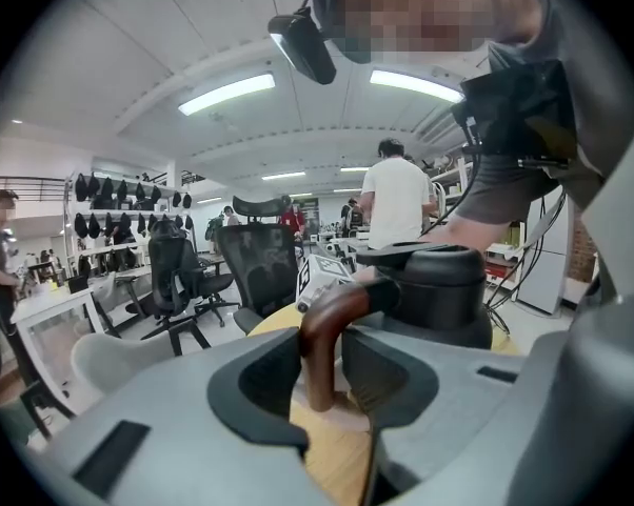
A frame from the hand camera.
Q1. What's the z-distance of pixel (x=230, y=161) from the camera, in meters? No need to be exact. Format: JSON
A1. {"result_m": 3.15}

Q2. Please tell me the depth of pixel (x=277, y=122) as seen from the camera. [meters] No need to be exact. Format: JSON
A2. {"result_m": 2.19}

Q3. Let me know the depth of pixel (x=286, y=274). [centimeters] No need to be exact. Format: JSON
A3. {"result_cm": 107}

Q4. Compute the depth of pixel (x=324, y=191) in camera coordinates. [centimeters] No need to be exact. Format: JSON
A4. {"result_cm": 489}

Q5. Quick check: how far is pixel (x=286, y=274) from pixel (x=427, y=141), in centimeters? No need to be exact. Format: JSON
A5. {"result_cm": 375}

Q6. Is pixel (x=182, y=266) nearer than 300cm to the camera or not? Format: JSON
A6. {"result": true}

